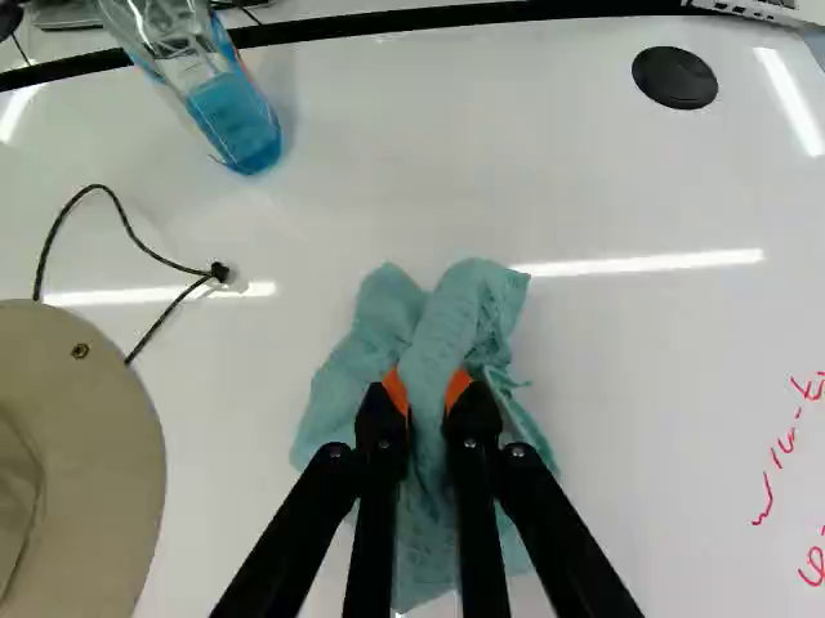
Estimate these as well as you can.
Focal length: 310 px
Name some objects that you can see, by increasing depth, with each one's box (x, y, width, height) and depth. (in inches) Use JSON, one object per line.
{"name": "clear bottle", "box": [97, 0, 184, 175], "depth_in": 7.3}
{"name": "black round disc", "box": [632, 46, 86, 63], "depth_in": 12.1}

